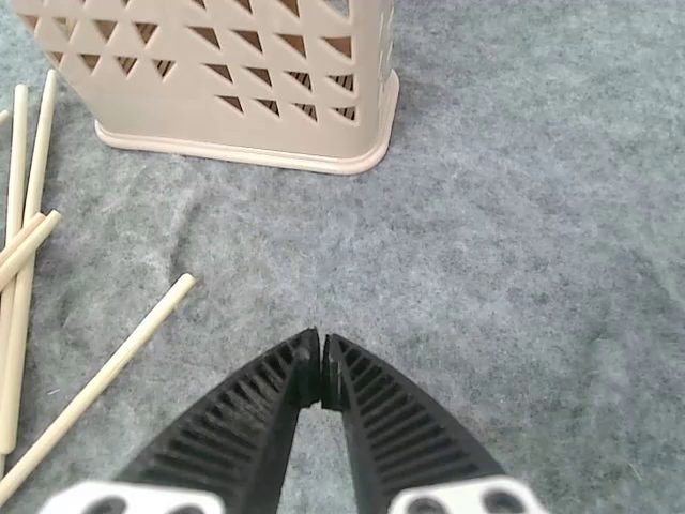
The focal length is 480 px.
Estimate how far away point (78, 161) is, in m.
0.225
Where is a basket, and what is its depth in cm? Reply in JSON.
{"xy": [247, 96], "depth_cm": 18.9}
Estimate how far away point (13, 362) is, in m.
0.180
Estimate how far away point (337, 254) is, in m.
0.197
